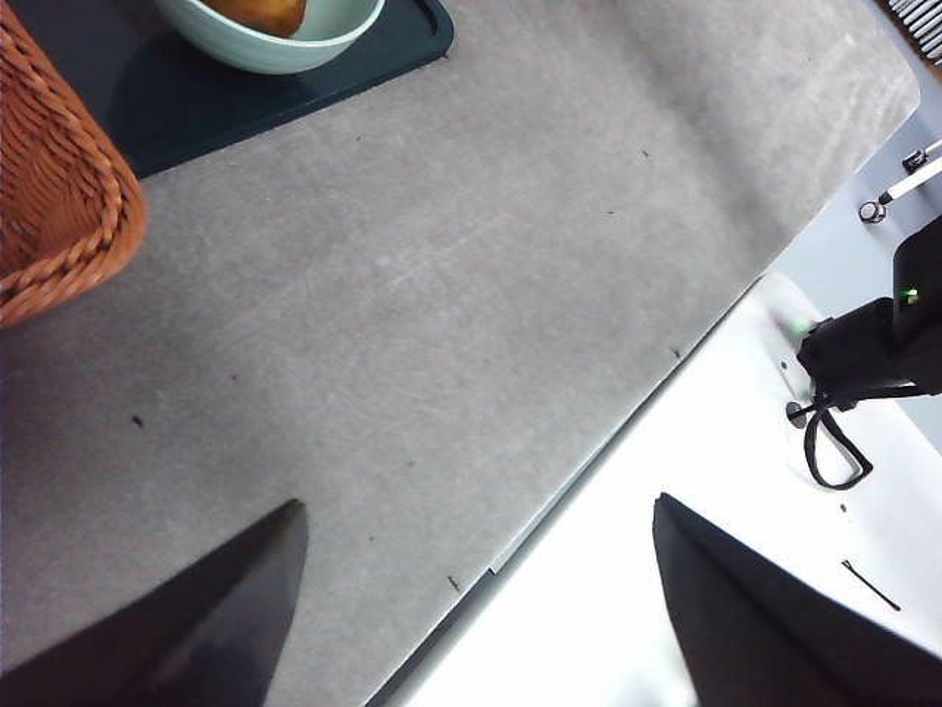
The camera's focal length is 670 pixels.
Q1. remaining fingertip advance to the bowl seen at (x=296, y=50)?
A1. 22.8 cm

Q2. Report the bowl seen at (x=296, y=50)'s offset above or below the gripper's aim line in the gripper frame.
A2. 9.3 cm up

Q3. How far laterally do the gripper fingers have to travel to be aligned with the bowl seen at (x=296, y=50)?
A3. 8.5 cm left

